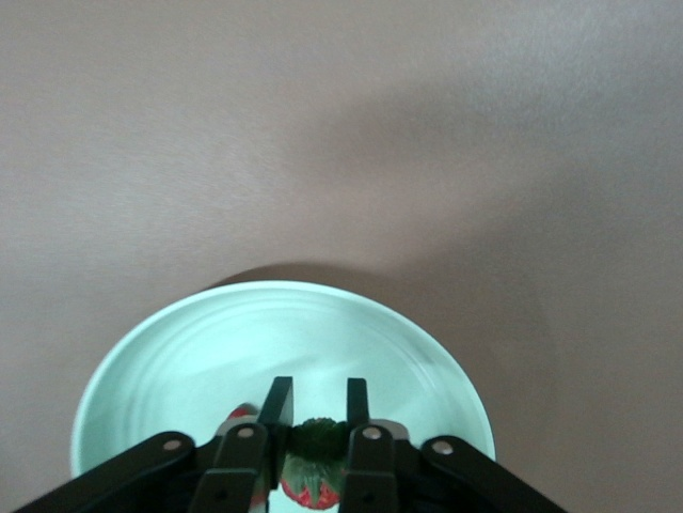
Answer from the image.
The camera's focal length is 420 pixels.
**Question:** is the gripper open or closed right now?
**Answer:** The gripper is partly open, with a gap between its two fingers.

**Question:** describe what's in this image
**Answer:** A black two-finger gripper is over a pale mint plate with red, green-topped strawberries on a plain brownish-grey surface.

**Question:** Compute the depth of the strawberry located at x=314, y=462 in camera coordinates.
**Answer:** 13.2cm

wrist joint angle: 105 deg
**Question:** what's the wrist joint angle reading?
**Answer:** 105 degrees

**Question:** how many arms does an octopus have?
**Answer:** An octopus has eight arms.

